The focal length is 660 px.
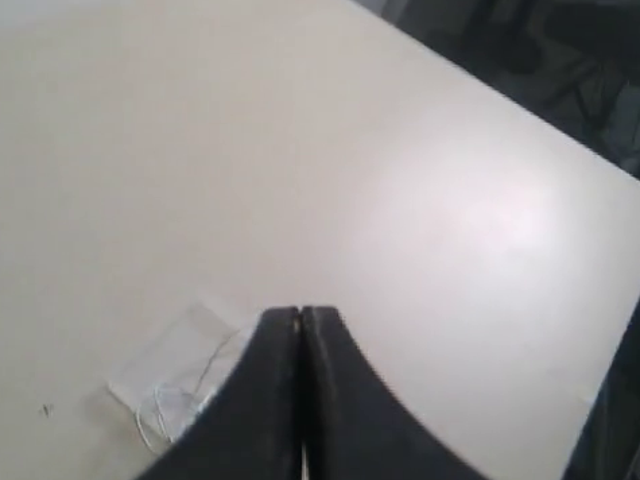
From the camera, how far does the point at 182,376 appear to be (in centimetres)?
52.4

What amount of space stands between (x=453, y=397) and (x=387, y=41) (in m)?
0.57

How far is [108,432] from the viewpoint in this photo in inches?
18.97

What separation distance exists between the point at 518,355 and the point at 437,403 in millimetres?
109

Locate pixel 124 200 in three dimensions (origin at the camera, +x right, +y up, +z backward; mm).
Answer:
(-186, 38, -624)

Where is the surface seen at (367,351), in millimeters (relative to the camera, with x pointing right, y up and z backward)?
(41, -96, -591)

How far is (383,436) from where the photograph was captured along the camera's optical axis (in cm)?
7.8

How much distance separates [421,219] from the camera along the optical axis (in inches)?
28.60

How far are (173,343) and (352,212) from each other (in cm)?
24.8

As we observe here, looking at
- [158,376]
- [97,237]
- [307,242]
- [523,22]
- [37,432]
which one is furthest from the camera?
[523,22]

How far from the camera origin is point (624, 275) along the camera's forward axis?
29.86 inches

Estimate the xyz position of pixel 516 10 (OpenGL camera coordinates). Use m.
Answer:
(0.709, 0.829, -2.370)

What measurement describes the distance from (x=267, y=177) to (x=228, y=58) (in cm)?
21.7

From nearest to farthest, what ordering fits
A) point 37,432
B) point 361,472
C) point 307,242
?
point 361,472, point 37,432, point 307,242

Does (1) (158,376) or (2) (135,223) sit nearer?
(1) (158,376)

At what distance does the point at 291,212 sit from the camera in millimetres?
676

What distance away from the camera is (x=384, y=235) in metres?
0.69

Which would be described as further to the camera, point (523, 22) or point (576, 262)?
point (523, 22)

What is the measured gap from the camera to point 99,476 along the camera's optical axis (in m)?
0.46

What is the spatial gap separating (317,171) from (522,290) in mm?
246

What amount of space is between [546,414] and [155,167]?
42.9 cm

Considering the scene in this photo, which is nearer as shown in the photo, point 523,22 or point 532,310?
point 532,310

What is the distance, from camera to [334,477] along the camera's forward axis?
7.0cm
